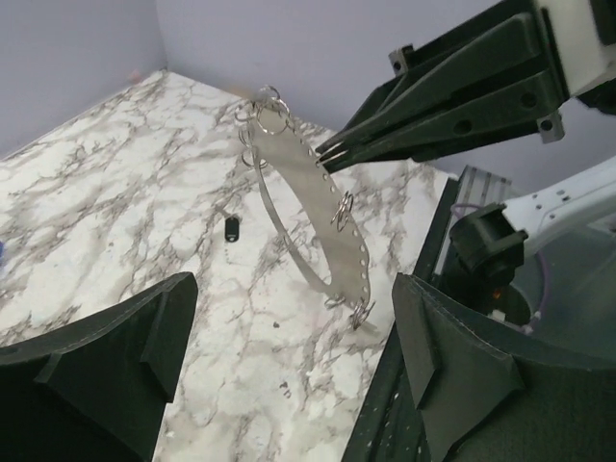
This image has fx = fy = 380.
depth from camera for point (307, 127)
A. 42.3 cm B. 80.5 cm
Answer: B. 80.5 cm
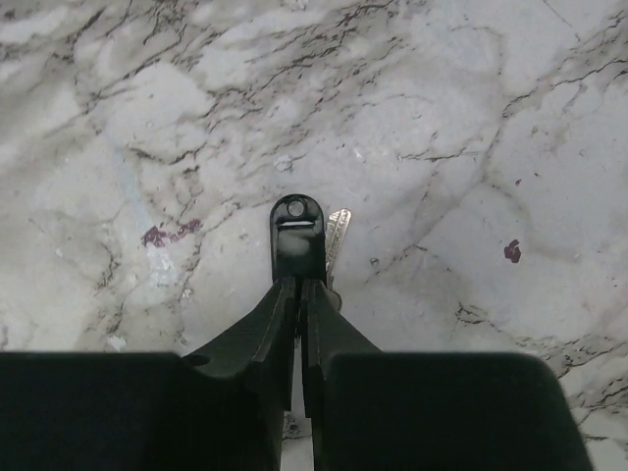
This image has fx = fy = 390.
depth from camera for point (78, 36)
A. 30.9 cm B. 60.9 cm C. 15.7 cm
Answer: C. 15.7 cm
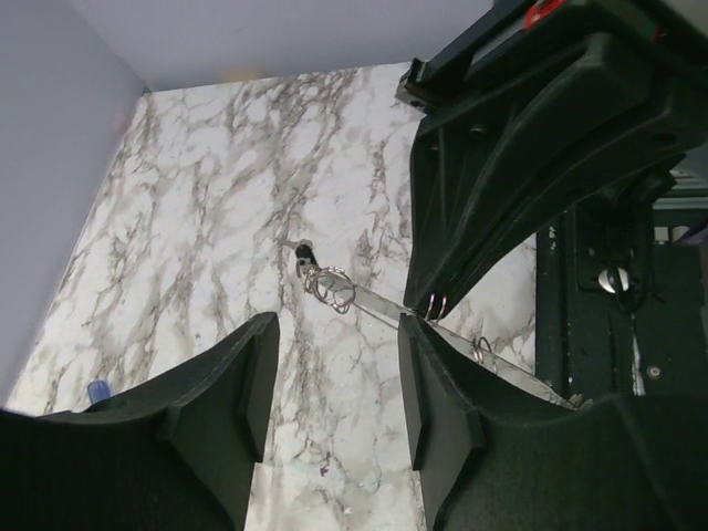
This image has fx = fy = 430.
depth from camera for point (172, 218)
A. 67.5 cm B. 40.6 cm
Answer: A. 67.5 cm
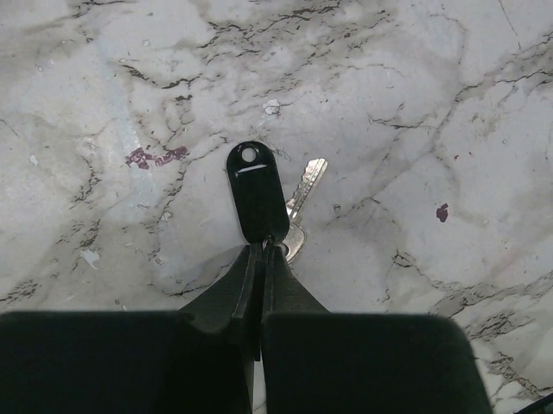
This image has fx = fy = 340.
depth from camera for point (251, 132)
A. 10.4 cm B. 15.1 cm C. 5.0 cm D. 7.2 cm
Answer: B. 15.1 cm
